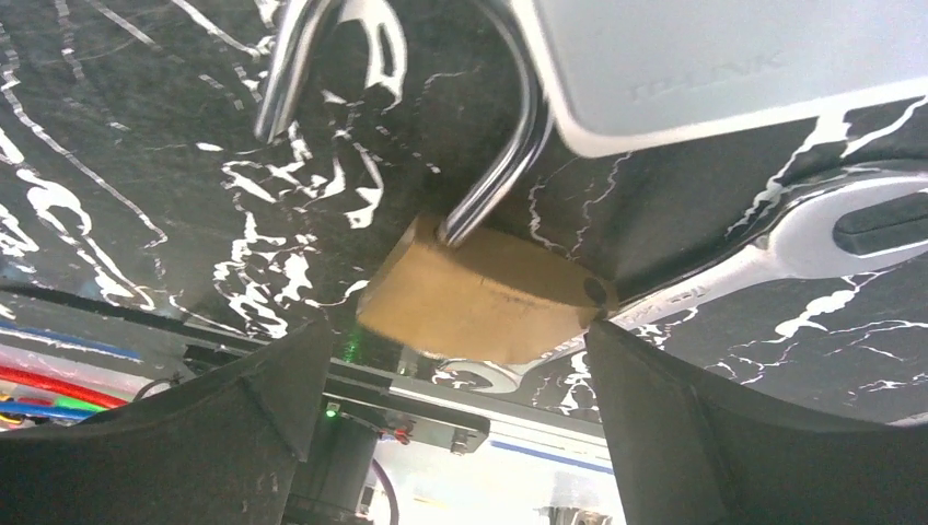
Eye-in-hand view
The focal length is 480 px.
**Question:** how far from the lock at column 478, row 298 are the gripper tips right now
Give it in cm. A rough figure will do.
**Answer:** 2 cm

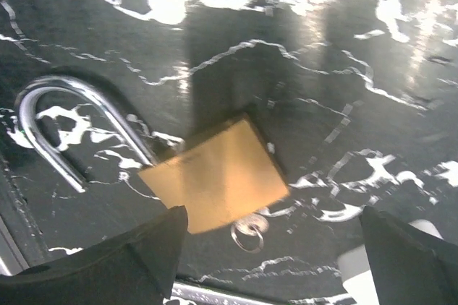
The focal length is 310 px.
**Question:** how far from the silver shackle at column 47, row 84 are the gripper tips right now
a: 12 cm b: 23 cm
**Answer:** a

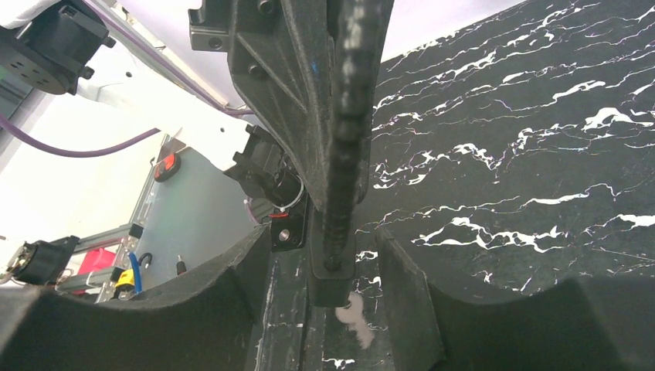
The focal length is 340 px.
**Question:** how far from the key at column 355, row 314 are the gripper tips right now
a: 19 cm b: 12 cm c: 30 cm
**Answer:** c

